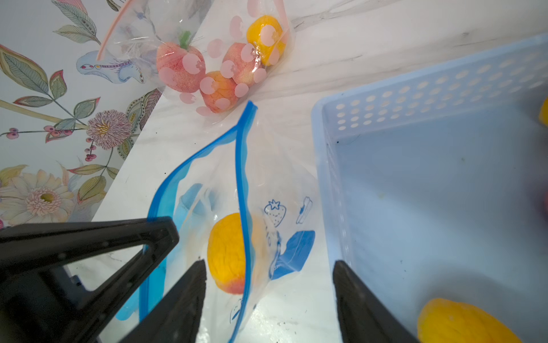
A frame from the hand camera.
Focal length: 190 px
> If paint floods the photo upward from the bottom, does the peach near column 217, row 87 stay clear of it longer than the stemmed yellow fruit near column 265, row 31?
no
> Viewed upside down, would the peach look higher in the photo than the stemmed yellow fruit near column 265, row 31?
yes
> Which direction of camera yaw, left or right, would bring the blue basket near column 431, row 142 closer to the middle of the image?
right
